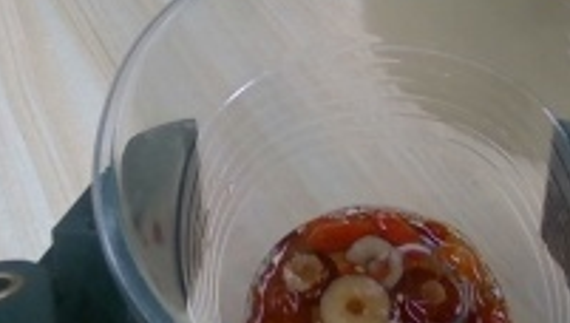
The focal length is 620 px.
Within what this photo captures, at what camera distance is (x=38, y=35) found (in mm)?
225

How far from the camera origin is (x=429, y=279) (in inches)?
3.98

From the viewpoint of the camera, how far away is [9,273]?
0.222 ft

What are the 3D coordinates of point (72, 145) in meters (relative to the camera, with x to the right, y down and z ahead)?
(-0.065, -0.005, 0.194)

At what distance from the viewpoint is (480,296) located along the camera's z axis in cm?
9.6

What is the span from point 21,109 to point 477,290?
16.3 cm

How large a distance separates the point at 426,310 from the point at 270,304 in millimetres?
25

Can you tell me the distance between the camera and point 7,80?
213mm

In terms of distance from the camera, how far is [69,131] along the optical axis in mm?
198

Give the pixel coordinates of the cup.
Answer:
[457, 109]

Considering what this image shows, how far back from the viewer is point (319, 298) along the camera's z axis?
10.3 centimetres

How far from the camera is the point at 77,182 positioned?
18.6 cm

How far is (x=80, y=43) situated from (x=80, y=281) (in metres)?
0.17

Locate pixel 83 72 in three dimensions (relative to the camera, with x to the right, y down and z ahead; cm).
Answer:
(-6.8, -3.1, 21.2)
